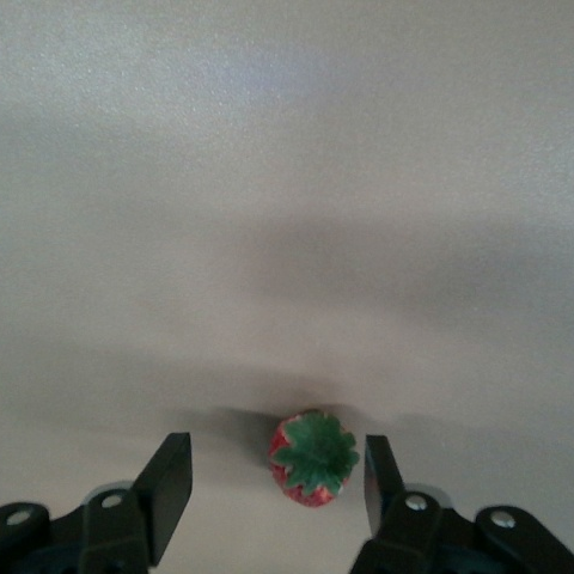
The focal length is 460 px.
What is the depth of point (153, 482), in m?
0.12
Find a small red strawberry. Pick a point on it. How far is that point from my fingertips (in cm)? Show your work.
Where the fingertips would meet: at (281, 457), depth ~ 16.4 cm
Small red strawberry: at (312, 455), depth ~ 15.4 cm
Ahead = object depth - fingertip depth = 15.4 - 16.4 = -1.0 cm
Right of the fingertips ~ 1.1 cm
Down from the fingertips ~ -0.4 cm
Total distance = sqrt(ahead**2 + right**2 + down**2) = sqrt((-1.0)**2 + 1.1**2 + (-0.4)**2) = 1.5 cm
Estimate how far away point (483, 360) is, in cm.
16.9
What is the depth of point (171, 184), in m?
0.16
